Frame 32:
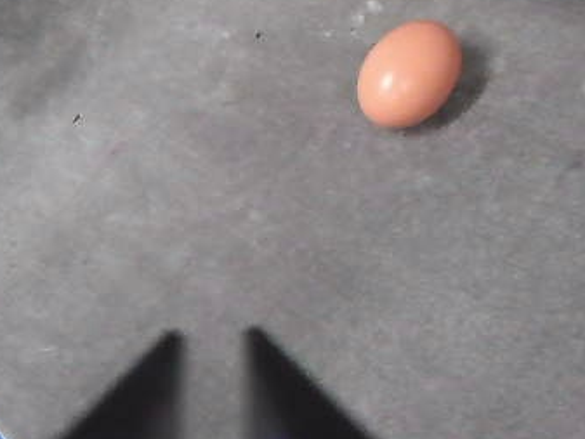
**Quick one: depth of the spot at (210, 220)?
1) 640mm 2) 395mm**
2

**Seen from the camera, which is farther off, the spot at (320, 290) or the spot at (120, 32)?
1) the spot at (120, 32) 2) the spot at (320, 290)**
1

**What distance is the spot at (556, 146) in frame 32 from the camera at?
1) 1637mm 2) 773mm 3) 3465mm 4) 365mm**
4

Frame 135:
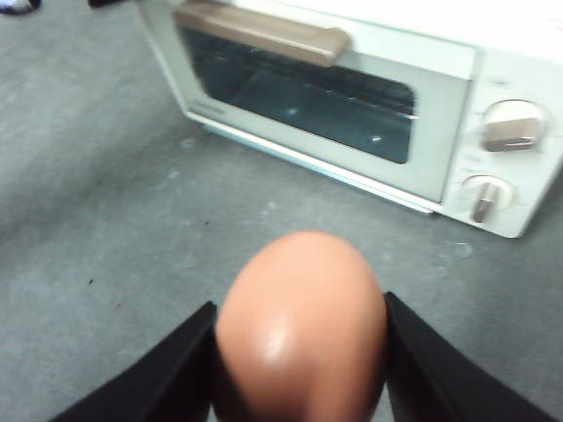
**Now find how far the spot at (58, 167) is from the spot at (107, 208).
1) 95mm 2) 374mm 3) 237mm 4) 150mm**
1

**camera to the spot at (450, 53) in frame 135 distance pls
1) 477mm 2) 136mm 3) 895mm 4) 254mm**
4

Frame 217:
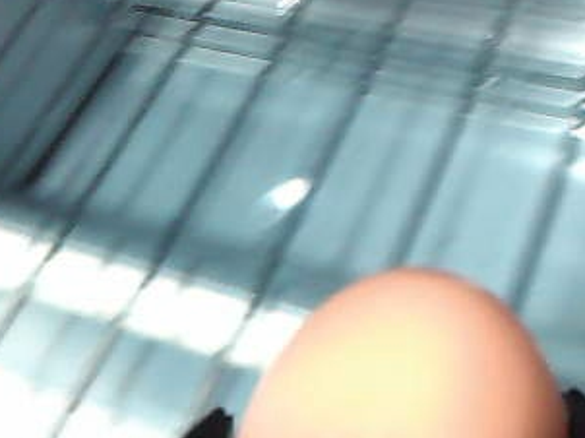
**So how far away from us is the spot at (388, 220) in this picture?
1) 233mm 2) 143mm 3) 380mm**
1

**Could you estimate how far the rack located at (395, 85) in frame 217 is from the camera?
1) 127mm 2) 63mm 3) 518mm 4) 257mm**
4

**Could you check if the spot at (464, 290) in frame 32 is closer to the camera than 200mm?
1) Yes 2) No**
2

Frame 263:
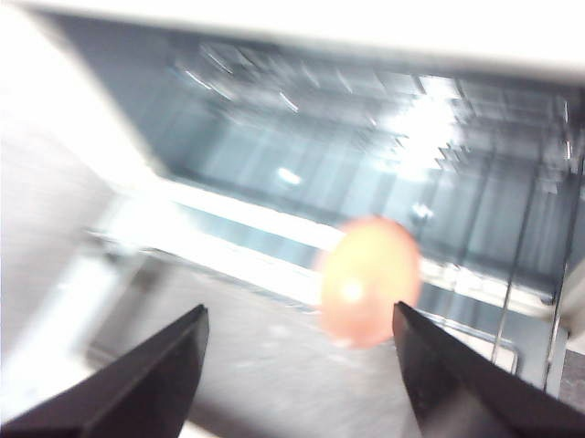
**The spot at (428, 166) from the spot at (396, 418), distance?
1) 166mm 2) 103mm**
1

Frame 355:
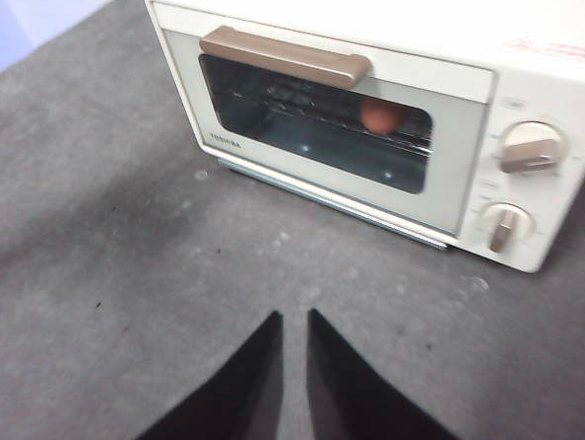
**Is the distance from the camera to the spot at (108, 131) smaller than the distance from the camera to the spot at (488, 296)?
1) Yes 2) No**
2

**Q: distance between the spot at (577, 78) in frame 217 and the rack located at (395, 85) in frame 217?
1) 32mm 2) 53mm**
2

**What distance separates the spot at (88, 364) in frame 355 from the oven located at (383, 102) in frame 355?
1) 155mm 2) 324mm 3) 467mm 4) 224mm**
2

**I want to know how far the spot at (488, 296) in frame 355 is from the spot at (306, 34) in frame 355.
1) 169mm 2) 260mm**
2

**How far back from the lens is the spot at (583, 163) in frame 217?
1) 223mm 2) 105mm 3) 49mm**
1

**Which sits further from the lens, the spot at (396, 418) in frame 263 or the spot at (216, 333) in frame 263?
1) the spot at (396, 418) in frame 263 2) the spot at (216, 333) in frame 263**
2

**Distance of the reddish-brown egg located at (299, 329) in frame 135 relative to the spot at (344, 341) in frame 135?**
10mm.

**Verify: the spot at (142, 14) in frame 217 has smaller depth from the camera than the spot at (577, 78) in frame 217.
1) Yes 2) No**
2

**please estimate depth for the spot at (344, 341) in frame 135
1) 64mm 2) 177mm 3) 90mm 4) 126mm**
3

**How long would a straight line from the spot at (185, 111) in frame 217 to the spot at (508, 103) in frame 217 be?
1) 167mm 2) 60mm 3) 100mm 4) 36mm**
3

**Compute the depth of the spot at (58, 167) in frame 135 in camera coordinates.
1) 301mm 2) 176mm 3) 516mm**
3

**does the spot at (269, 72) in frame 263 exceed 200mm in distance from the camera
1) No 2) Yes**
2

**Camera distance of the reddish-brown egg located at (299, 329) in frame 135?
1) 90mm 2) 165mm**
1

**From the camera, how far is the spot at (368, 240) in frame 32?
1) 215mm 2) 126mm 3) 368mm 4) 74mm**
3

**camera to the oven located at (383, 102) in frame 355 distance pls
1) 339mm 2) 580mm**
1

